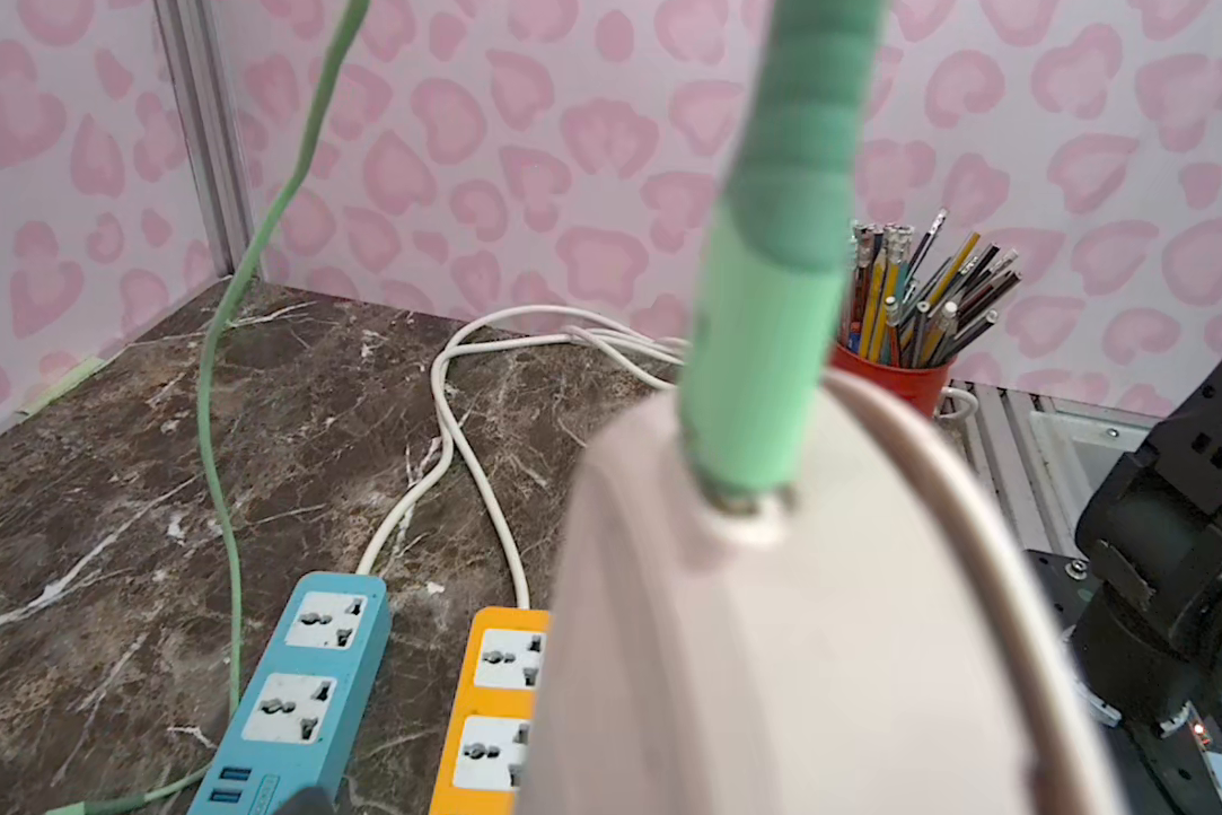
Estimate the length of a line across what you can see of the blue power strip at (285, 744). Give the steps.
Physical size ≈ 5.6 cm
Edges: (234, 720), (342, 772)
Apparent size = √((342 - 234)² + (772 - 720)²) = 120 px
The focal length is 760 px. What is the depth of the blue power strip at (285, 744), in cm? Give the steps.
Depth = focal length · physical size / apparent size = 760 · 5.6 / 120 = 35.5 cm
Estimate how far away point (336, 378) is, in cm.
62.8
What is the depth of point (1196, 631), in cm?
38.0
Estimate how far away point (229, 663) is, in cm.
41.5
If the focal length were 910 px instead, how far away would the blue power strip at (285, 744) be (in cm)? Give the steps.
Depth = focal length · physical size / apparent size = 910 · 5.6 / 120 = 42.5 cm
